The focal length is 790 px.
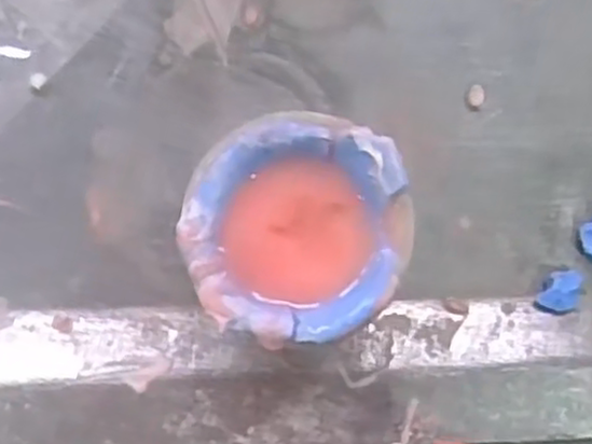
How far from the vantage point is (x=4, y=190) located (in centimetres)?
18.3

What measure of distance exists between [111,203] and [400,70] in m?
0.077

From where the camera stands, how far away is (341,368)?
0.612 ft

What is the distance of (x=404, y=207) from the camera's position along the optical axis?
16.1 cm

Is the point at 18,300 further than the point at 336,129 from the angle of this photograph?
Yes

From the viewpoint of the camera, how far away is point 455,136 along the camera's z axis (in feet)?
0.641

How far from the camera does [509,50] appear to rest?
19.6cm

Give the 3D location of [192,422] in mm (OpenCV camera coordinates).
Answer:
(-24, 47, 182)

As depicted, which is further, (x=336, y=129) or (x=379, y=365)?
(x=379, y=365)

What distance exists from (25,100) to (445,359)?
11.6cm

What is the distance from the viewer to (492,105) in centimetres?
19.6

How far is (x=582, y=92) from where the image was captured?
200 millimetres

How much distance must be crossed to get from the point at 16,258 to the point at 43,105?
0.036 meters

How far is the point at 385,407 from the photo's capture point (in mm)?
188

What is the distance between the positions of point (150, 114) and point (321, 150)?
0.050 meters

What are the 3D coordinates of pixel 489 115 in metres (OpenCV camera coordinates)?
(0.048, -0.026, 0.196)

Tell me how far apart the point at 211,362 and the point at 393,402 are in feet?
0.145

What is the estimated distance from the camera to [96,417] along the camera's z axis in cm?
18.1

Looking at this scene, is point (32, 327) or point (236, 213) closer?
point (236, 213)

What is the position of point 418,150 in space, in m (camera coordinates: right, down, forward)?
(0.030, -0.018, 0.195)
